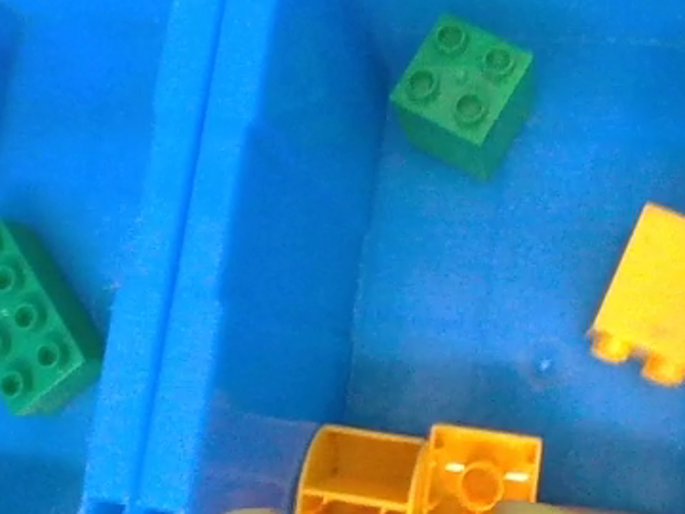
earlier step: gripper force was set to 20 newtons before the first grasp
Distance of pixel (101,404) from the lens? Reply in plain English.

The photo places pixel (101,404) at a depth of 14.7 centimetres.

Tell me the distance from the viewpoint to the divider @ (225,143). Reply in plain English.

The distance from the camera to the divider @ (225,143) is 15.1 centimetres.

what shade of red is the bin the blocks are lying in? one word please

blue

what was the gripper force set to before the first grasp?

it was set to 20 newtons.

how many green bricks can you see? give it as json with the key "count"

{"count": 2}

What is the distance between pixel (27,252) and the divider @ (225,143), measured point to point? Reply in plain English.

Between pixel (27,252) and the divider @ (225,143), the distance is 14.6 centimetres.

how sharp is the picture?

a bit soft and grainy

